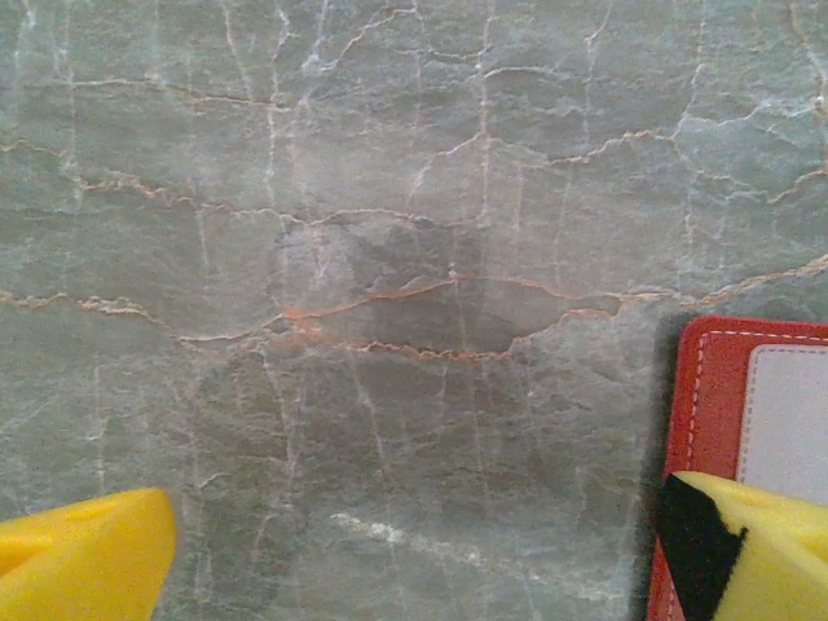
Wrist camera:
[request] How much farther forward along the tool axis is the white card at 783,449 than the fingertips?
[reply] around 20 millimeters
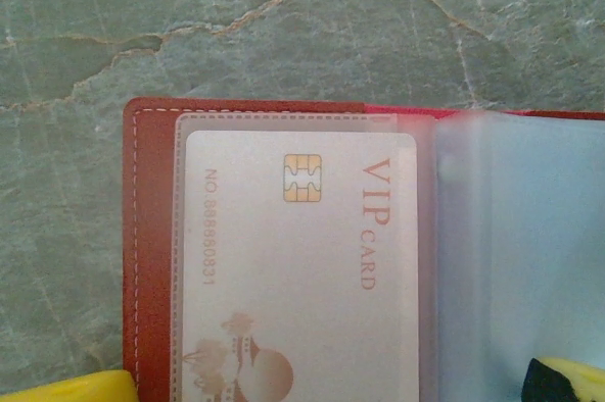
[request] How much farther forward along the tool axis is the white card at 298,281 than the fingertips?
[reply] around 12 millimeters
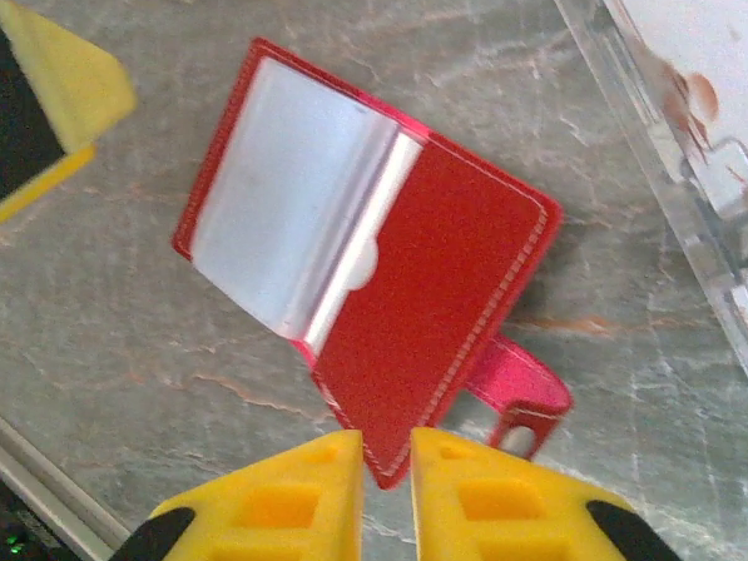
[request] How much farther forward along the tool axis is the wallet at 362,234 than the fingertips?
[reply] around 97 millimeters
